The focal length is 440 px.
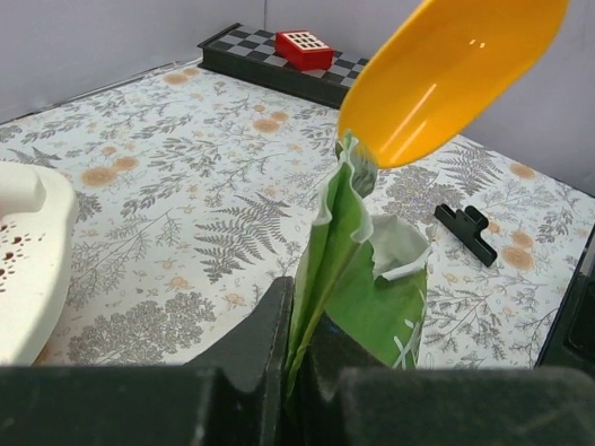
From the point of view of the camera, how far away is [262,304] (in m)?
0.116

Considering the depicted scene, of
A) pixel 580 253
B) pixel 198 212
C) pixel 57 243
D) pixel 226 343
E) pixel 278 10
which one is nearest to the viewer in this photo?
pixel 226 343

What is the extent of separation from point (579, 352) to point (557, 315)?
0.050 m

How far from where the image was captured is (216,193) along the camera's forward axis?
0.559 meters

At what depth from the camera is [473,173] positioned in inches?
26.71

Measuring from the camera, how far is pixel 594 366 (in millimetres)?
439

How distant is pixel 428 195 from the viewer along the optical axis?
2.028 feet

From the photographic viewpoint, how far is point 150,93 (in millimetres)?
722

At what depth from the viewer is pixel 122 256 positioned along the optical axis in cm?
46.2

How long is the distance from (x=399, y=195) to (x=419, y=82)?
0.395m

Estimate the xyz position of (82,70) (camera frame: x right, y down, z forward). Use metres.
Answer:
(-0.340, -0.242, 0.704)

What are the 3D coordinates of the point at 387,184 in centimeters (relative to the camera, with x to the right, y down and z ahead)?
(12.7, -5.4, 62.3)

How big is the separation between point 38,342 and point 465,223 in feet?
1.506

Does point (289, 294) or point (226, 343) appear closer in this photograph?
point (226, 343)

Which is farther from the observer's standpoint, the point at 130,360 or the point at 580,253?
the point at 580,253

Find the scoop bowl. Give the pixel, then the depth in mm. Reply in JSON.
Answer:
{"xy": [455, 51], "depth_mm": 218}

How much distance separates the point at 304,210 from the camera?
1.830 ft

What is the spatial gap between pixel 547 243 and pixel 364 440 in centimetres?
63.7
